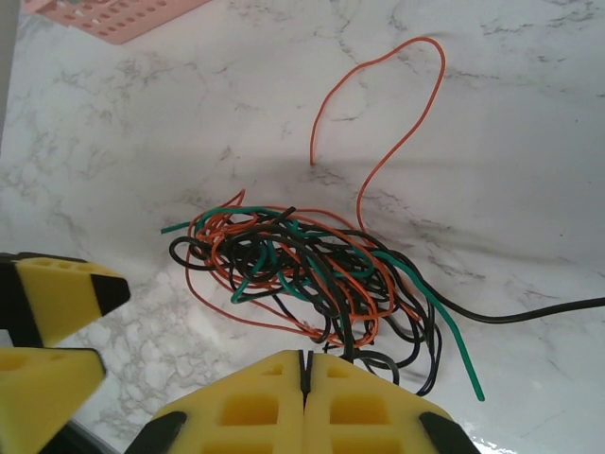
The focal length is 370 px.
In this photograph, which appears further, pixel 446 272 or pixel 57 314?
pixel 57 314

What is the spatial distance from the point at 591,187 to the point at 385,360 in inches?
5.11

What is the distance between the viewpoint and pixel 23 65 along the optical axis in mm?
523

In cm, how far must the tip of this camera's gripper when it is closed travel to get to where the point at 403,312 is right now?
12.9

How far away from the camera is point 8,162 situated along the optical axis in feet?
1.720

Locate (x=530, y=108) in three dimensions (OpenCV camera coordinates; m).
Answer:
(0.113, -0.060, 0.183)

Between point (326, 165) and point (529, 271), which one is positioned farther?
point (326, 165)

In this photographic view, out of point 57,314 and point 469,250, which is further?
point 57,314

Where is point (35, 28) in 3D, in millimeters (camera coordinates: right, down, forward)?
(-369, -278, 511)

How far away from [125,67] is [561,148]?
15.39 inches

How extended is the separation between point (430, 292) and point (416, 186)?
0.195 feet

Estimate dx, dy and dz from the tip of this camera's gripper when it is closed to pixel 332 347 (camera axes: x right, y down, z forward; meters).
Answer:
(0.018, 0.037, 0.136)

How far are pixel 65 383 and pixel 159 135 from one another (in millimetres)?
254

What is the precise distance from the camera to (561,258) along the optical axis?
17.1cm

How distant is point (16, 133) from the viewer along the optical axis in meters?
0.518

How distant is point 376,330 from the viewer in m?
0.204

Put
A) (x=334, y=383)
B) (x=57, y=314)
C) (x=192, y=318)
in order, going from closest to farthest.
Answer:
(x=334, y=383) → (x=57, y=314) → (x=192, y=318)

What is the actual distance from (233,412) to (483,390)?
15.9 cm

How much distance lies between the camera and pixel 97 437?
1.173 feet

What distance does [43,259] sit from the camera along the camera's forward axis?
9.28 inches

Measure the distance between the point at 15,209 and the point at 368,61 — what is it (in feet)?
1.670

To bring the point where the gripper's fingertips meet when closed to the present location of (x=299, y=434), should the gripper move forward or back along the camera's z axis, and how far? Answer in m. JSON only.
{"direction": "back", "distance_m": 0.034}

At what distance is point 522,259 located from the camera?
180mm

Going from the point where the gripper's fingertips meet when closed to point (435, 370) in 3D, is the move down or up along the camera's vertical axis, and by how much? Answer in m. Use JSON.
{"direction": "down", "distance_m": 0.038}

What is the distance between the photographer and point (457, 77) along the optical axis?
0.203 meters

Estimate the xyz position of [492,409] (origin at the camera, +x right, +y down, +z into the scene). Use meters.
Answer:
(0.093, 0.088, 0.181)

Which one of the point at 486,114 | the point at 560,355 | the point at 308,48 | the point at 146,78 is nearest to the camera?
the point at 560,355
